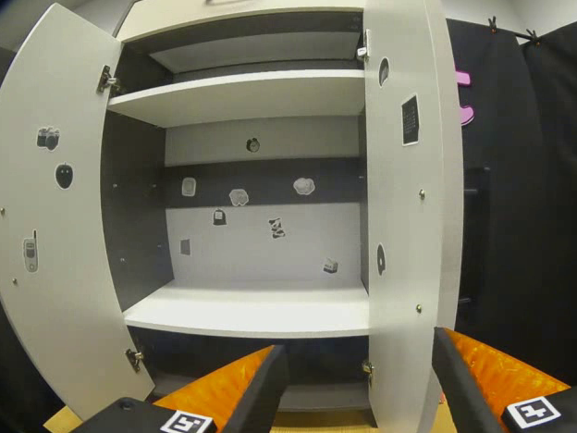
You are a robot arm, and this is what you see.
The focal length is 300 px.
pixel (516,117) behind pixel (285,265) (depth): 10.1in
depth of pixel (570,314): 19.9in
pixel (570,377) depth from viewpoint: 19.0in
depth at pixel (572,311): 19.7in
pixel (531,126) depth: 21.7in
